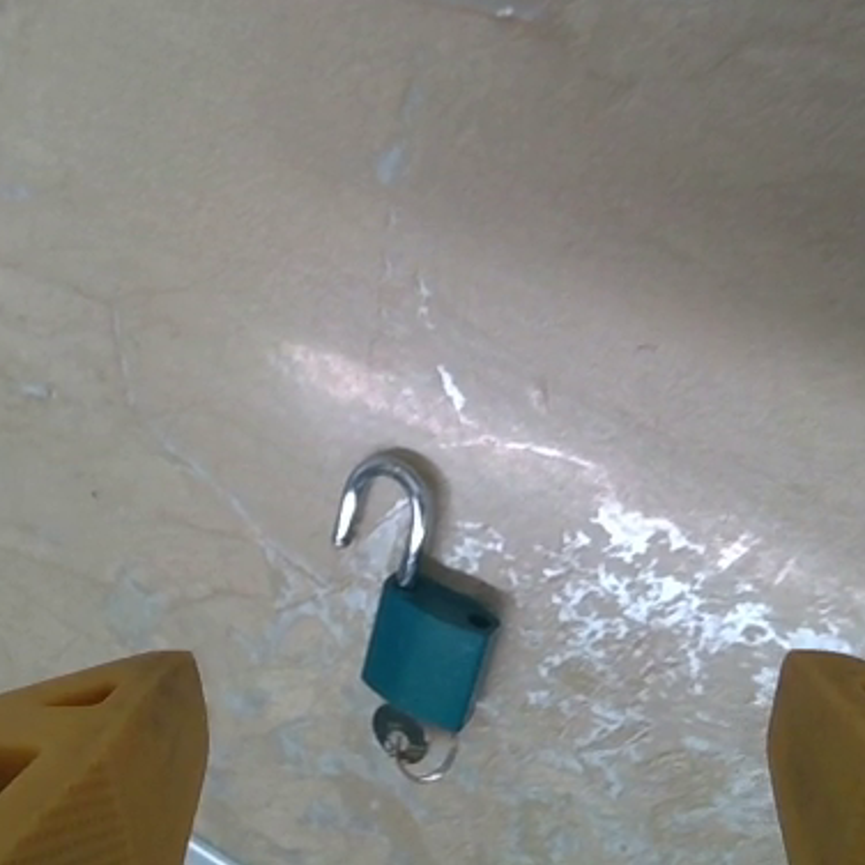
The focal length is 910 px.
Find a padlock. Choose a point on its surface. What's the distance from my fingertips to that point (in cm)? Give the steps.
Where the fingertips would meet: pixel (489, 693), depth: about 9.4 cm
Padlock: pixel (433, 631), depth: about 17.7 cm
Forward = object depth - fingertip depth = 17.7 - 9.4 = 8.3 cm
Right of the fingertips: about -1.0 cm
Down from the fingertips: about 1.8 cm
Distance = sqrt(forward^2 + right^2 + down^2) = sqrt(8.3^2 + (-1.0)^2 + 1.8^2) = 8.6 cm
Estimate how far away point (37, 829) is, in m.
0.062
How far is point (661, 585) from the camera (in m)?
0.169
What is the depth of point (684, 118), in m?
0.149
